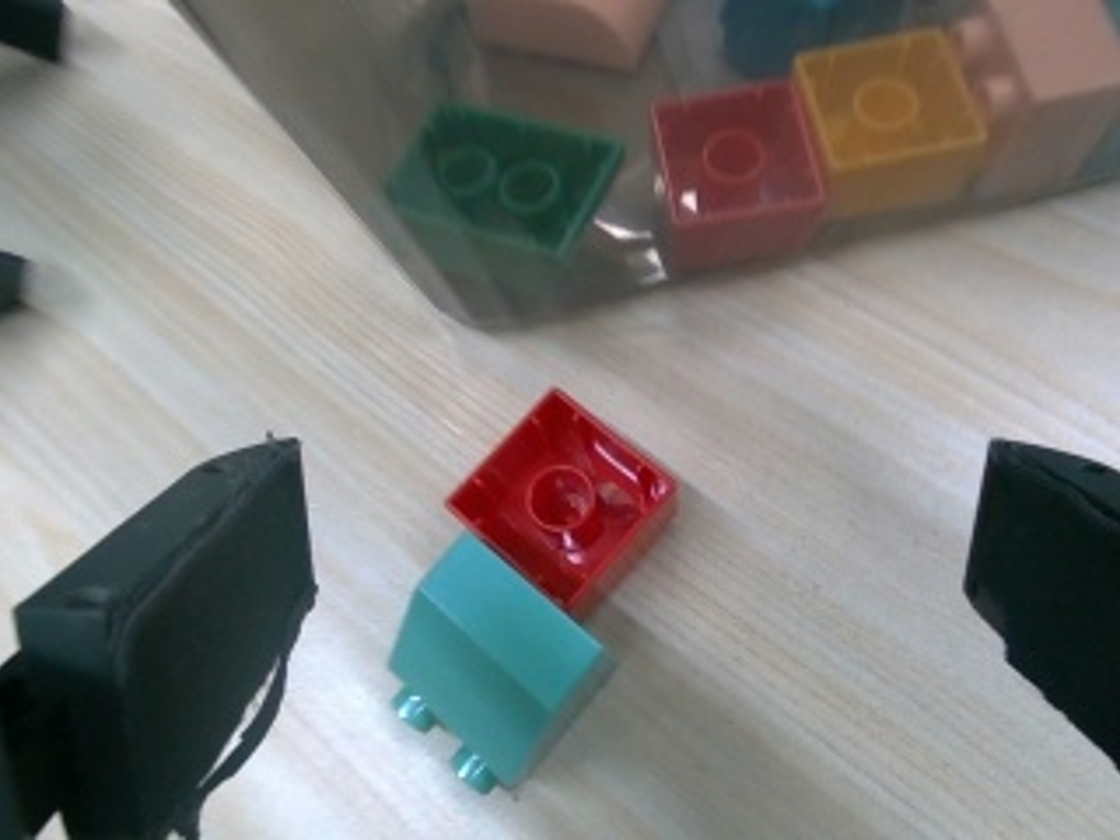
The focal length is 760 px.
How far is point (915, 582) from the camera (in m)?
0.150
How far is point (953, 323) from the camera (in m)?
0.169
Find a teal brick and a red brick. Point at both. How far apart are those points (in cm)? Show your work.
Teal brick: pixel (498, 663), depth ≈ 12.4 cm
Red brick: pixel (565, 495), depth ≈ 14.9 cm
Gap in the image plane ≈ 2.7 cm
Depth gap = 14.9 − 12.4 = 2.5 cm
Total distance = √(gap in the image plane² + depth gap²) = √(2.7² + 2.5²) = 3.7 cm
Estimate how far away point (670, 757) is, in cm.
14.4
